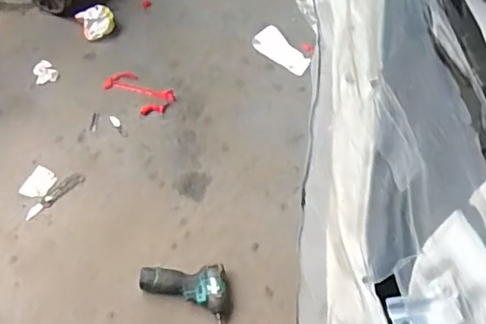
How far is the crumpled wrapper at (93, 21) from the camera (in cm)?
189.9
